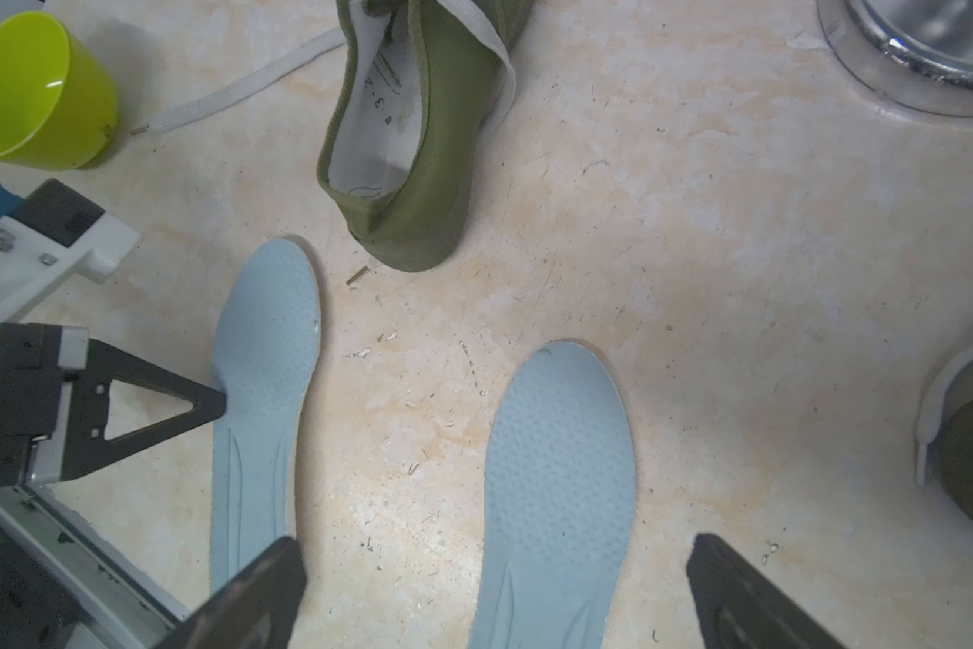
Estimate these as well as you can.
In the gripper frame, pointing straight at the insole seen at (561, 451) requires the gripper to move down.
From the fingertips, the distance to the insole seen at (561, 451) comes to 5.3 inches.
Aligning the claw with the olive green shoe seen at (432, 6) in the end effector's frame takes 1.4 inches to the left and 5.1 inches up.
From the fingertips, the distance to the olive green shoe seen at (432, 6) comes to 8.9 inches.
